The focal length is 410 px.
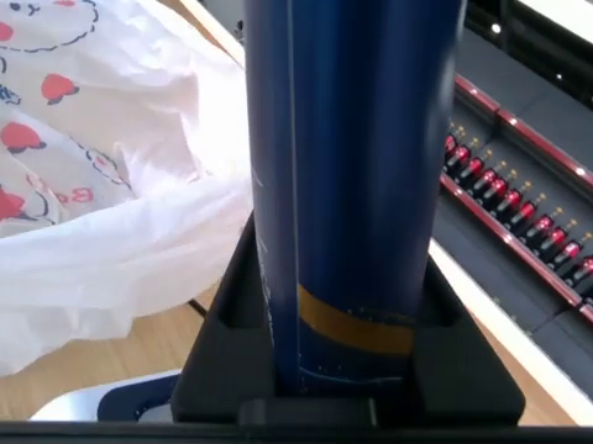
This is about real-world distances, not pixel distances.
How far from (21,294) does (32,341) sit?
0.03m

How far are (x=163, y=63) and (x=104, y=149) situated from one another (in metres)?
0.11

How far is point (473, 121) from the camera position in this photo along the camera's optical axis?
7.238 feet

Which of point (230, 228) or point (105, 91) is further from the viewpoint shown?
point (105, 91)

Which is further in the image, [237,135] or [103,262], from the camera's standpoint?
[237,135]

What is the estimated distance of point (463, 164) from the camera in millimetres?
1995

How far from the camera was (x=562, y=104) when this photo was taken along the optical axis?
6.659 feet

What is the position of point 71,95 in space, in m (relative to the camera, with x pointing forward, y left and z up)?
(0.336, 0.189, 0.106)

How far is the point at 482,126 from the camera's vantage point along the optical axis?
2177 millimetres

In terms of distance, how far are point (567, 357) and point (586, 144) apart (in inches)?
38.90

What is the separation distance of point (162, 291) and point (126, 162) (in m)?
0.21

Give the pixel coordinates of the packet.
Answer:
[347, 147]

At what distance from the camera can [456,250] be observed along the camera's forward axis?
2.12 metres

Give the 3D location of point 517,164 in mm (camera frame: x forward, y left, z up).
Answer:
(2066, -1134, 295)

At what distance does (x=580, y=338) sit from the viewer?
5.810ft

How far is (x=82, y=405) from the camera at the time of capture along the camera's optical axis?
149 millimetres

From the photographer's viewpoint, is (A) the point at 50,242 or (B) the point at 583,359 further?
(B) the point at 583,359

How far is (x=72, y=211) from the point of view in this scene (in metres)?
0.30
